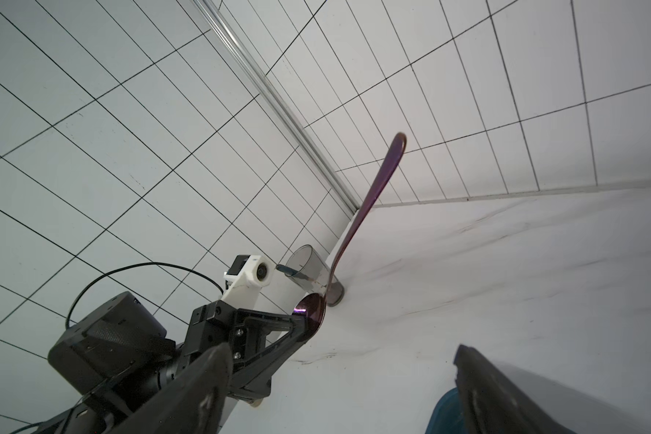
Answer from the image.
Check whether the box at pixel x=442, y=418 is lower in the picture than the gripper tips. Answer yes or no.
Yes.
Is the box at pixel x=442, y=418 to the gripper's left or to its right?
Looks like right.
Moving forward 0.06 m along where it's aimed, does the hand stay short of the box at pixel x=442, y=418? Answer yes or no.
yes
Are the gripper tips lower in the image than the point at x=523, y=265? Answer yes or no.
Yes.
